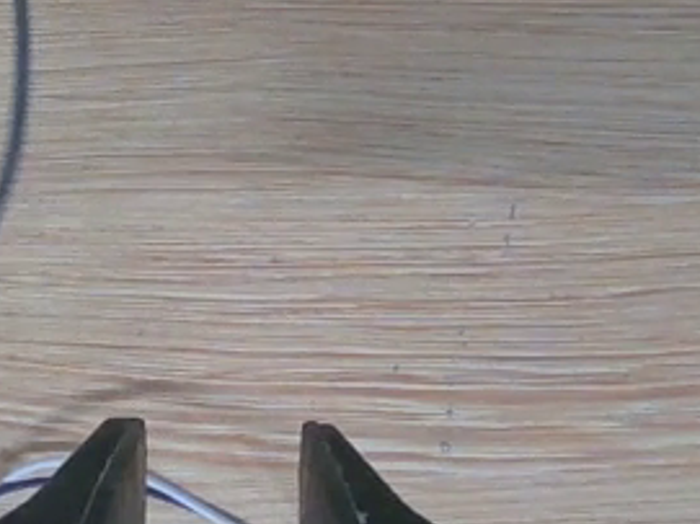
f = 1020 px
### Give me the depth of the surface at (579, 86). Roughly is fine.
20cm or so.

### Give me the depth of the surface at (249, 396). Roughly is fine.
20cm or so.

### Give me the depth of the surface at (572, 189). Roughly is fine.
20cm or so.

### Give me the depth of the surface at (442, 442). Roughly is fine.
21cm or so.

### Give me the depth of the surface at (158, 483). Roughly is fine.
21cm or so.

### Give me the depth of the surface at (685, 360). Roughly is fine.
21cm or so.

